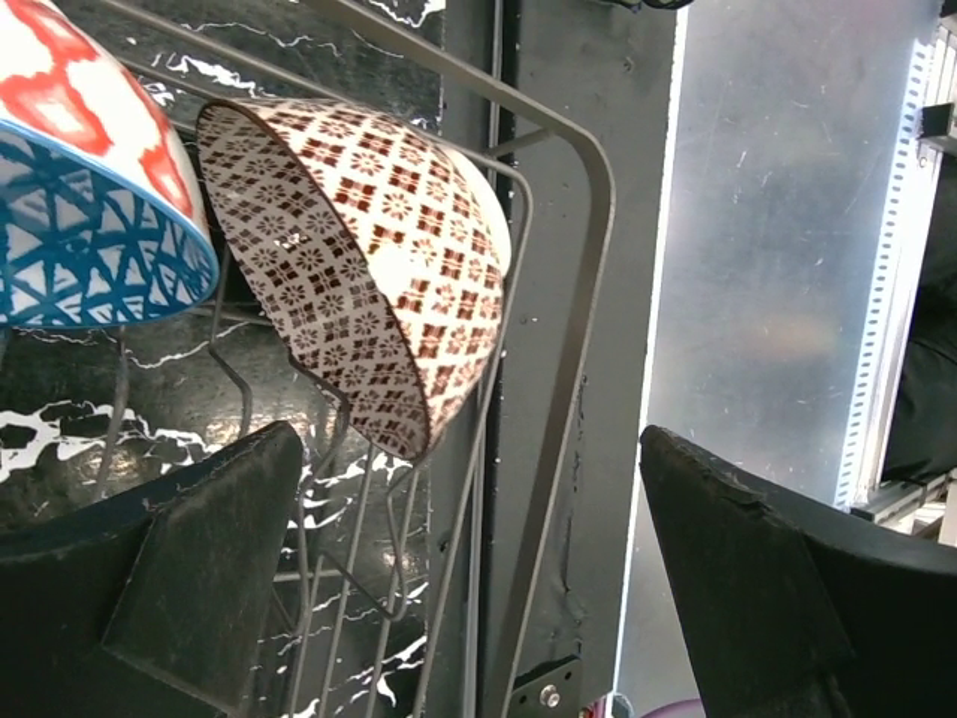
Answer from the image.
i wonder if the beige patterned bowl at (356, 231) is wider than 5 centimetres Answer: Yes.
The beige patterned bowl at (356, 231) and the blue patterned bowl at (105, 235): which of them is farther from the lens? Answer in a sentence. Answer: Of the two, the beige patterned bowl at (356, 231) and the blue patterned bowl at (105, 235), the farther is the blue patterned bowl.
